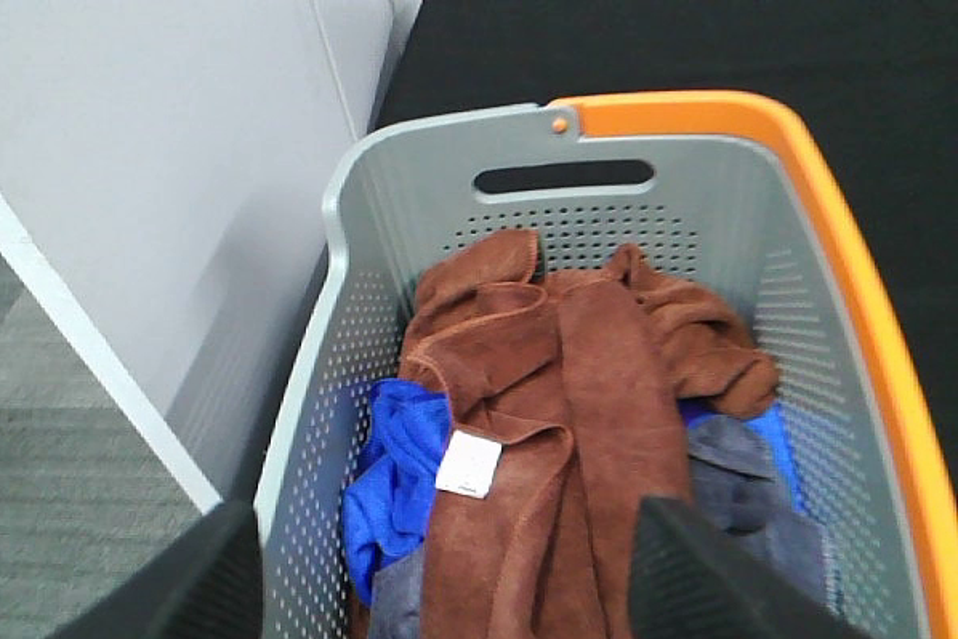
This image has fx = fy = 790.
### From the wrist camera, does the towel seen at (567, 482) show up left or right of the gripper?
That's right.

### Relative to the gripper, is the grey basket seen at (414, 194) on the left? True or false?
True.

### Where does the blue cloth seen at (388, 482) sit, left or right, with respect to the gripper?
Left for the blue cloth seen at (388, 482).

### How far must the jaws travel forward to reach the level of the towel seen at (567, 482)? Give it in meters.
The towel seen at (567, 482): 0.246 meters.

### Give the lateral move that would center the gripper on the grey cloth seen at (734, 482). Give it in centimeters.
It's 16.1 centimeters right.

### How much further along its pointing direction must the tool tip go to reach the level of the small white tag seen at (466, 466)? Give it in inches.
Around 10.0 inches forward.

